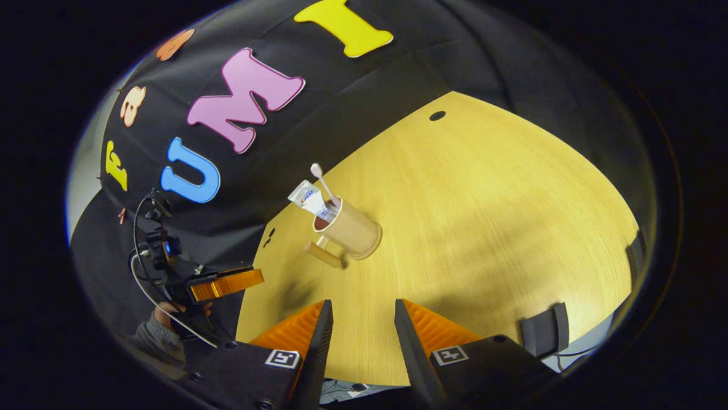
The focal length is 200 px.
Input: What's the straight distance from the spot at pixel [360, 318] over to the spot at pixel [331, 235], in m? Reply in plain English.
Output: Straight-line distance, the spot at pixel [360, 318] to the spot at pixel [331, 235]: 0.153 m.
Input: What's the straight distance from the spot at pixel [387, 306] over to the spot at pixel [486, 90], in m? Reply in plain English.
Output: Straight-line distance, the spot at pixel [387, 306] to the spot at pixel [486, 90]: 0.755 m.
Input: What's the straight distance from the spot at pixel [330, 163] over to the spot at pixel [281, 195], in m? Reply in plain English.
Output: Straight-line distance, the spot at pixel [330, 163] to the spot at pixel [281, 195]: 0.276 m.
Input: If I'm looking through this camera, how far away is the spot at pixel [486, 90], in m? Answer in a sentence.
Output: The distance from the camera to the spot at pixel [486, 90] is 0.465 m.
Input: What's farther from the viewpoint: the spot at pixel [360, 318] or the spot at pixel [403, 171]? Answer in a sentence.
Output: Ranking the spot at pixel [360, 318] and the spot at pixel [403, 171] by depth, the farther comes out as the spot at pixel [403, 171].
Input: What depth does the camera see the spot at pixel [331, 235] at, in m? Answer in a sentence.
Output: In this image, the depth of the spot at pixel [331, 235] is roughly 0.299 m.
